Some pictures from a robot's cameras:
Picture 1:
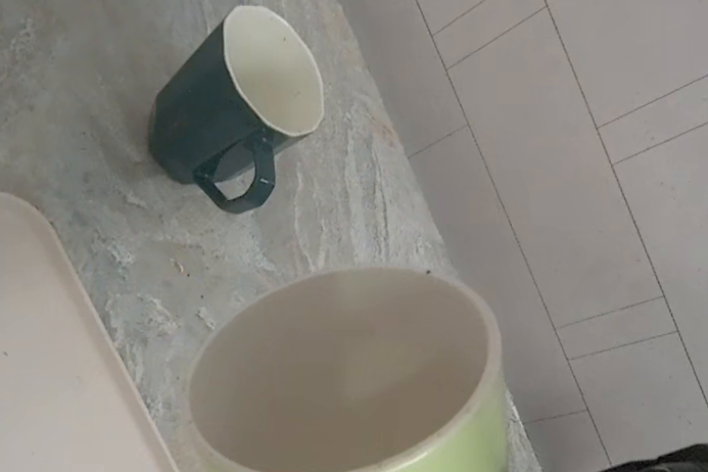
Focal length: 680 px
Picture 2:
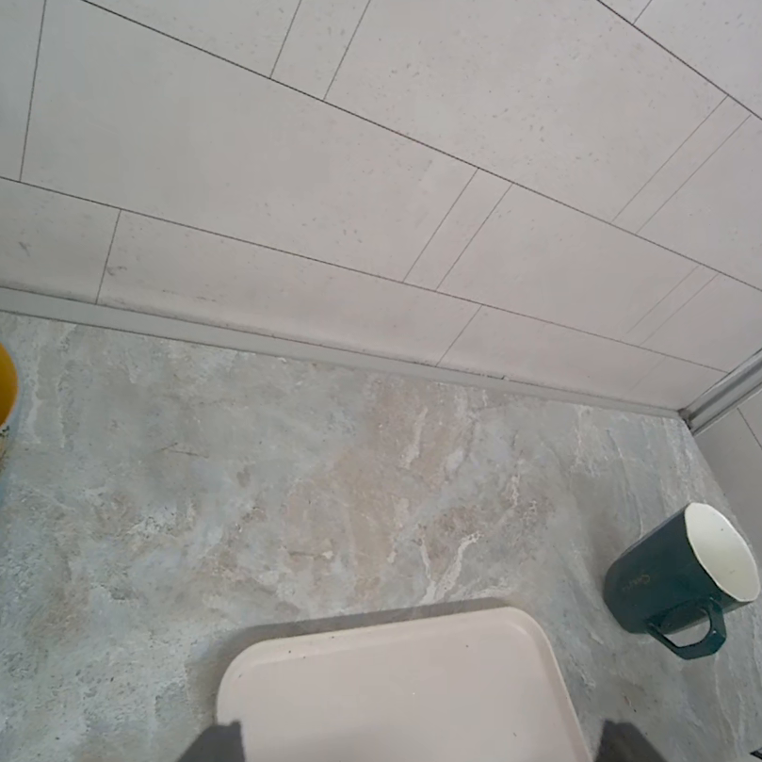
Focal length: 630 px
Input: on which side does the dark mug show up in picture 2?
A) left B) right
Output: B) right
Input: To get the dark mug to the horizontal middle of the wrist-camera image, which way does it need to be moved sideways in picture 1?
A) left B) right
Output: B) right
